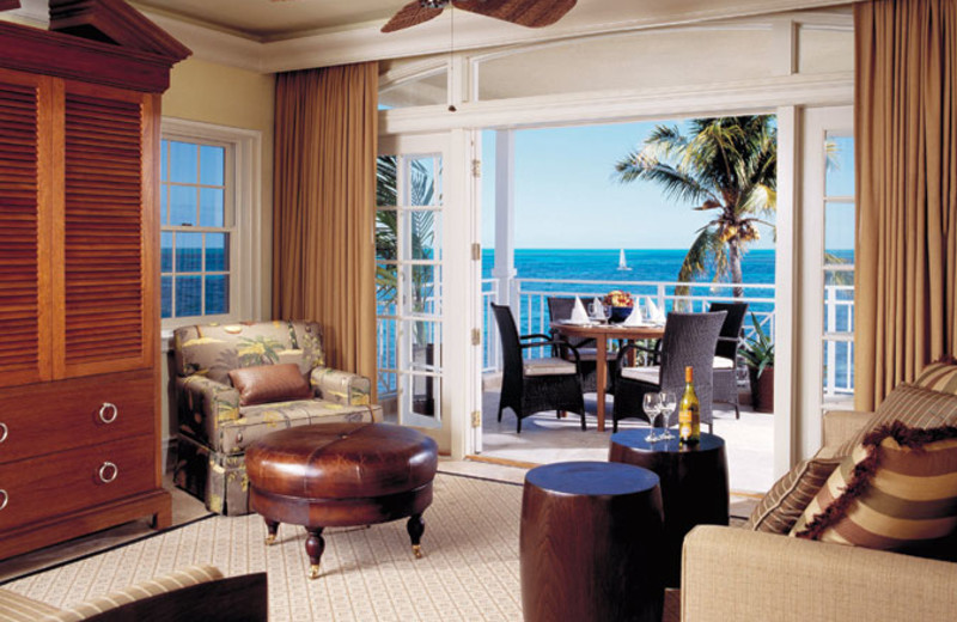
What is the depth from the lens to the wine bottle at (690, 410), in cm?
346.3
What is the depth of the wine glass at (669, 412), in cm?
345.7
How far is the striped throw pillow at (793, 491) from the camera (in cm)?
217.6
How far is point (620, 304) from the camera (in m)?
6.656
